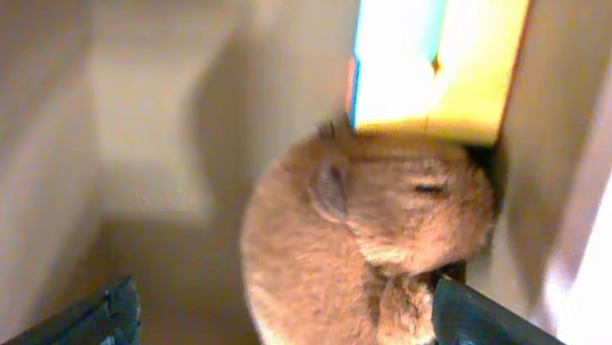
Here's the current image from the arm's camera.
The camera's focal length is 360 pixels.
Operator: If the items were numbered upward starting from the bottom of the picture, which of the brown plush located at (369, 210) or the colourful puzzle cube located at (440, 25) gets the larger number?
Robot: the colourful puzzle cube
Operator: With a dark bar growing down from the image's top, would the colourful puzzle cube located at (440, 25) stay uncovered longer than the brown plush located at (369, 210)?
Robot: no
Operator: If the gripper's shell got scuffed by the colourful puzzle cube located at (440, 25), which side, right or left in the camera's view, would the scuff most likely be on?
Robot: right
